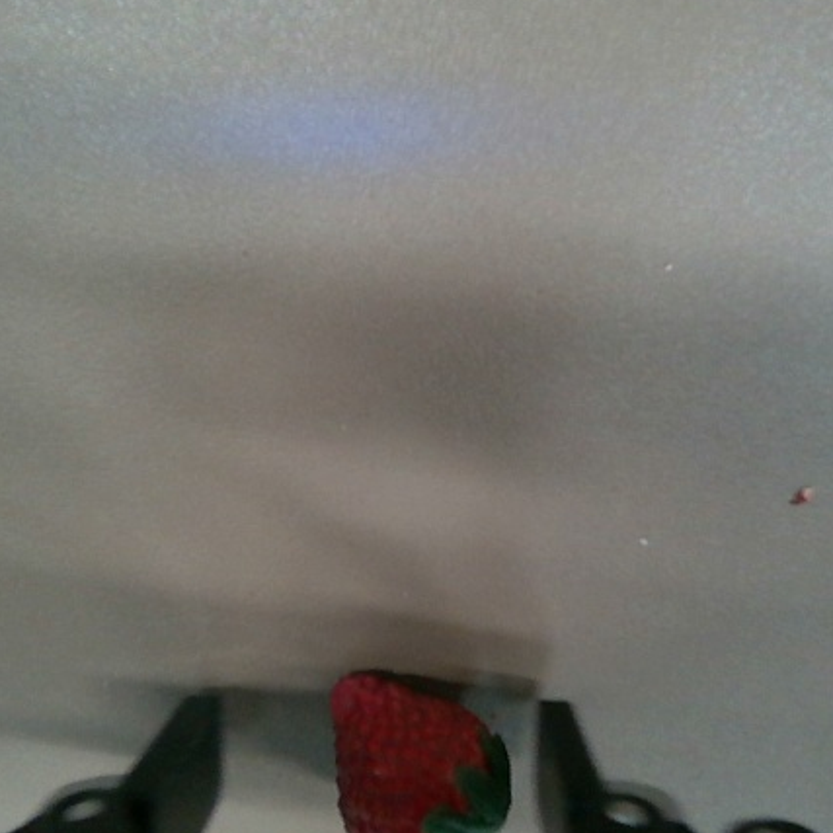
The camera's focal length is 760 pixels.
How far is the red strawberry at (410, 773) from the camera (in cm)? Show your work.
Actual size: about 3.6 cm
Endpoints: (334, 722), (495, 831)
Size in the image = sqrt((495 - 334)^2 + (831 - 722)^2) = 194 px
Distance = focal length * actual size / size in the image = 760 * 3.6 / 194 = 14.1 cm
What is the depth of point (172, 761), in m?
0.13
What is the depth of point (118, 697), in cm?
15.4
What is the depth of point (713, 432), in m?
0.14
